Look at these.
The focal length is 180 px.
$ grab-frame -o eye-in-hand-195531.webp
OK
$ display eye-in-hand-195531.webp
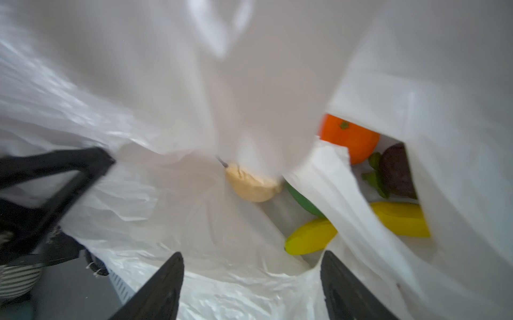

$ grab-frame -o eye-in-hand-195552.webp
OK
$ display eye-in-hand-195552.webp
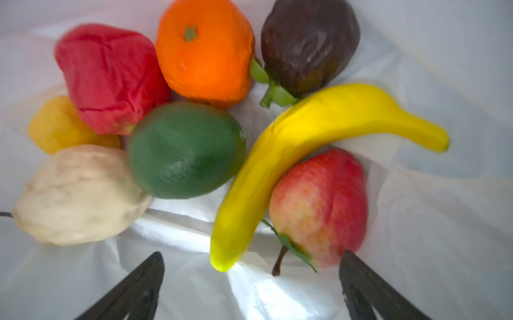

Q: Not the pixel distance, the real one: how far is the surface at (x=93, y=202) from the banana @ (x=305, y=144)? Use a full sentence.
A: The 3D distance between the surface at (x=93, y=202) and the banana @ (x=305, y=144) comes to 151 millimeters.
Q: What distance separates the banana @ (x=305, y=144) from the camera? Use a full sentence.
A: The distance between the lens and the banana @ (x=305, y=144) is 123 millimeters.
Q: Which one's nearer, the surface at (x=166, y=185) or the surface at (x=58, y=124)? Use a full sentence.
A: For the surface at (x=166, y=185) versus the surface at (x=58, y=124), closer to the camera is the surface at (x=166, y=185).
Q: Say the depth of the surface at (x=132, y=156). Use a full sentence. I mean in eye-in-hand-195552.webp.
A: The estimated depth of the surface at (x=132, y=156) from the camera is 116 millimeters.
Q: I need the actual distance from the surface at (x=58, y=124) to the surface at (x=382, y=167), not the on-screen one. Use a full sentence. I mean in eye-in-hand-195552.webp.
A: The estimated distance from the surface at (x=382, y=167) to the surface at (x=58, y=124) is 253 millimeters.
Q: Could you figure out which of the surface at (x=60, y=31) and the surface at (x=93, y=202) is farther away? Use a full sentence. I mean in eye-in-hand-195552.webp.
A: Of the pair the surface at (x=60, y=31) and the surface at (x=93, y=202), the one farther out is the surface at (x=60, y=31).
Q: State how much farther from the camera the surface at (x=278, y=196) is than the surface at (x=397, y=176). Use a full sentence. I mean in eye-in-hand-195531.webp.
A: The depth offset of the surface at (x=278, y=196) relative to the surface at (x=397, y=176) is 88 millimeters.
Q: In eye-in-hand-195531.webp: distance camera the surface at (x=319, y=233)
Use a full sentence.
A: The surface at (x=319, y=233) has a depth from the camera of 203 millimeters.
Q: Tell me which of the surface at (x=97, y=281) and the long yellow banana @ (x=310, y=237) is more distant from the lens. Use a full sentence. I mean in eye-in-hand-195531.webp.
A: Comparing how far the surface at (x=97, y=281) and the long yellow banana @ (x=310, y=237) are from the camera, the farther is the surface at (x=97, y=281).
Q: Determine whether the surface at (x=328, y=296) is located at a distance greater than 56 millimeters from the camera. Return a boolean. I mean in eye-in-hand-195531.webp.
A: True
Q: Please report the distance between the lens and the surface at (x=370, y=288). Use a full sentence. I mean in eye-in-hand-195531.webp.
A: The range from the camera to the surface at (x=370, y=288) is 161 millimeters.
